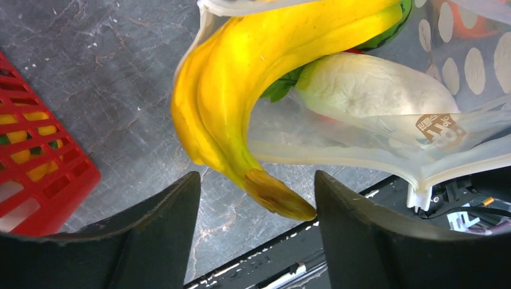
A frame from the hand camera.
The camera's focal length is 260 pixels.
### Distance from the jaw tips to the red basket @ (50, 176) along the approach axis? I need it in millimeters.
25 mm

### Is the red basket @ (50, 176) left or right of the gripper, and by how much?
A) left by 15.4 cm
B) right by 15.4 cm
A)

